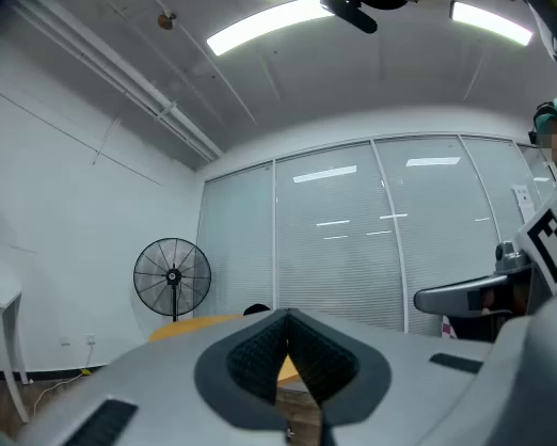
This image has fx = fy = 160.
Input: Which is nearer to the camera, would you say: pixel x=272, y=148 or pixel x=372, y=142?
Output: Pixel x=372, y=142.
Input: From the camera, how far is pixel x=357, y=168? Roughly is fine.
Output: 1.4 meters.
Input: Which is at a greater distance from the camera, pixel x=194, y=321 or pixel x=252, y=99?
Output: Pixel x=252, y=99.
Input: What depth does the camera see pixel x=232, y=251 at? Roughly is fine.
Output: 1.6 meters.
